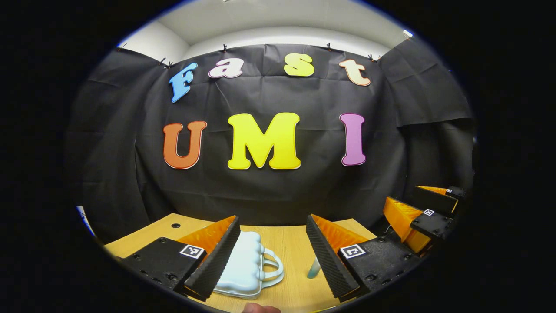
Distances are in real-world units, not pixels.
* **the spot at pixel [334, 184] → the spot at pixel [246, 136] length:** 20 inches
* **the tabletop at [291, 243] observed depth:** 18 inches
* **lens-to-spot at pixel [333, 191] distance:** 25 inches
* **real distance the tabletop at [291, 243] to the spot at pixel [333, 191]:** 14 inches
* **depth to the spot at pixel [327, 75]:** 26 inches
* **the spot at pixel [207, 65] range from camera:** 25 inches
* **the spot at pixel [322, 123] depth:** 25 inches
